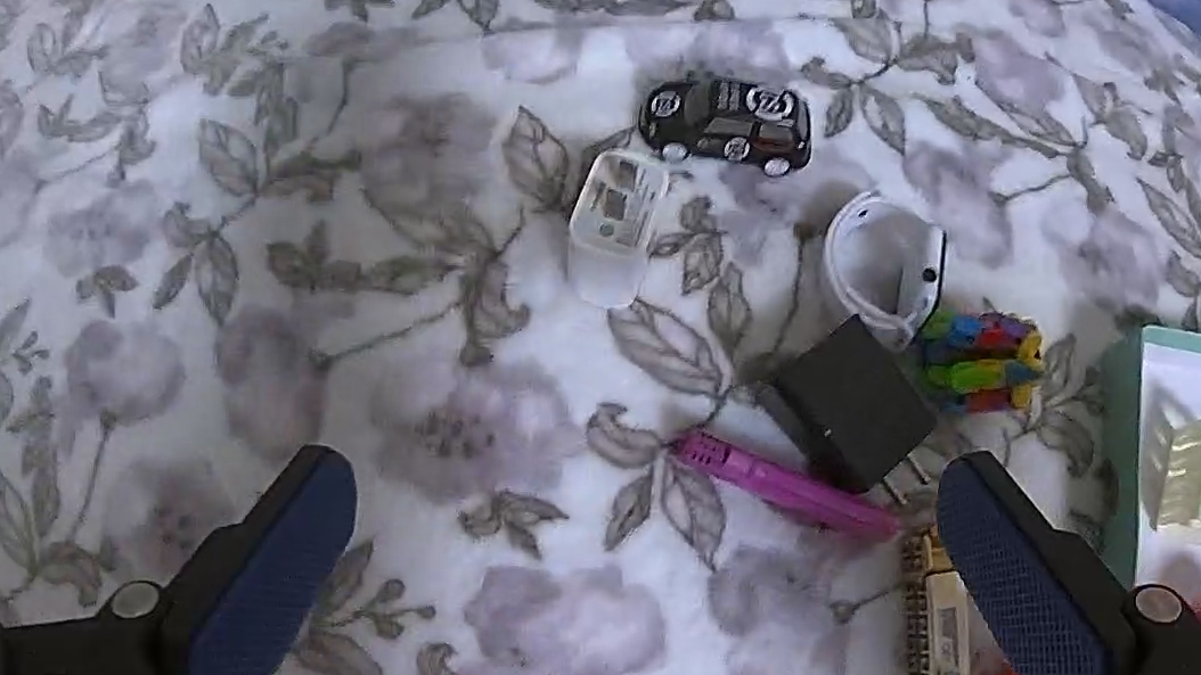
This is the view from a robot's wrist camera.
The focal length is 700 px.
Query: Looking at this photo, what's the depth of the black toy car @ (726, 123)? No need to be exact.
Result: 28 cm or so.
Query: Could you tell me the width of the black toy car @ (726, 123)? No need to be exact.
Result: 3 cm, roughly.
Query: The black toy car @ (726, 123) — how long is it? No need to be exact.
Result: It comes to about 7 cm.
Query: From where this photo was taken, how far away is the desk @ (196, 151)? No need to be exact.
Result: I'd estimate 28 cm.
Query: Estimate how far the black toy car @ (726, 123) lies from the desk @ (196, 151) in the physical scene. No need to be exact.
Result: They're about 24 cm apart.
